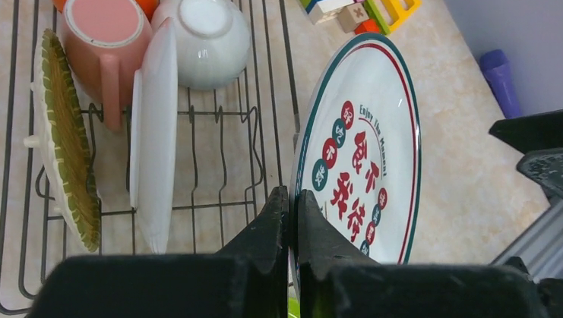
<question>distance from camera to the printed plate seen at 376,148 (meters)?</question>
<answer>0.247</answer>
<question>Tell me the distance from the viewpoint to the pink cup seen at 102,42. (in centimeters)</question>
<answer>26.8</answer>
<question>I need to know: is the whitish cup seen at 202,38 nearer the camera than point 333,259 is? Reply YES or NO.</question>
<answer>NO.</answer>
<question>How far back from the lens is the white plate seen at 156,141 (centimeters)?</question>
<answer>20.8</answer>
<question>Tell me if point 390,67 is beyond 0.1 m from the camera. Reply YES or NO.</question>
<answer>YES.</answer>
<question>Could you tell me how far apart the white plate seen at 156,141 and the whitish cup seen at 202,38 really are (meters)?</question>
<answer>0.178</answer>
